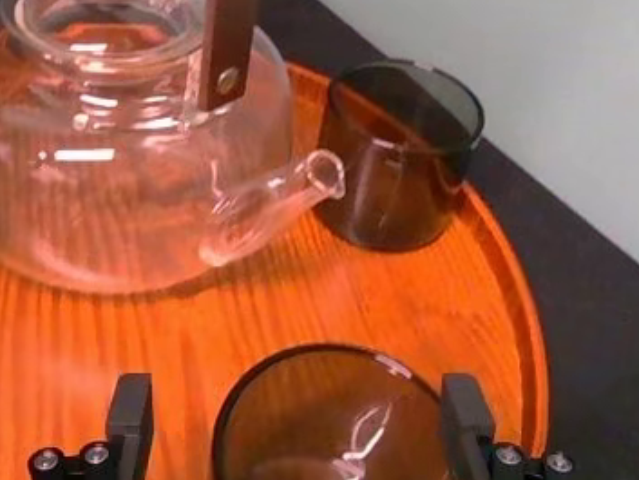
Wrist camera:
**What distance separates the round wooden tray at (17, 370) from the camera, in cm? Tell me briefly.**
The round wooden tray at (17, 370) appears at a camera distance of 24.8 cm.

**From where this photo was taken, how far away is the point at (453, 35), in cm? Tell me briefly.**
The distance between the lens and the point at (453, 35) is 40.2 cm.

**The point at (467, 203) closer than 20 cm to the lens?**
no

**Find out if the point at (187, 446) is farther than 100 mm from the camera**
yes

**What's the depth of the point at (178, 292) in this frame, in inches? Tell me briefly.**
The point at (178, 292) is at a depth of 11.2 in.

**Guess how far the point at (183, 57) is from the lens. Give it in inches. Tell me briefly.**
The depth of the point at (183, 57) is 9.3 in.

